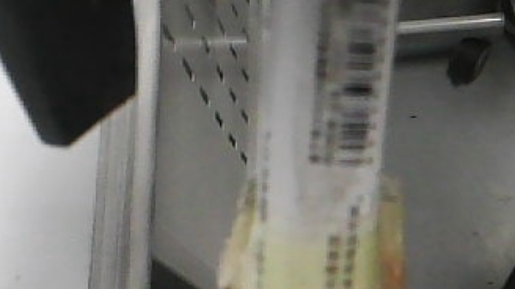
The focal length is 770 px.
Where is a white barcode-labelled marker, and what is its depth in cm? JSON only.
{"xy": [322, 209], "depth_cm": 9.1}
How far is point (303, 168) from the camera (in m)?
0.090
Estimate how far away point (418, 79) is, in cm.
115.2
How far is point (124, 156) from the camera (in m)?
0.260
